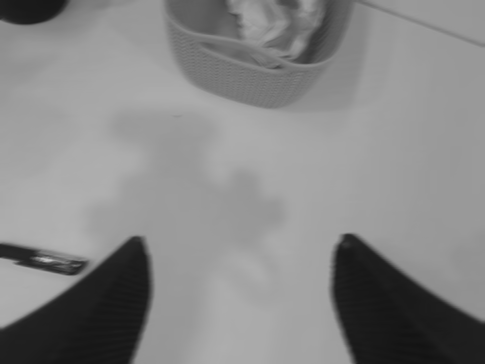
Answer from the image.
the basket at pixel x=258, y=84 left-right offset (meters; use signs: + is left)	-0.02
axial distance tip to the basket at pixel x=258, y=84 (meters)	0.23
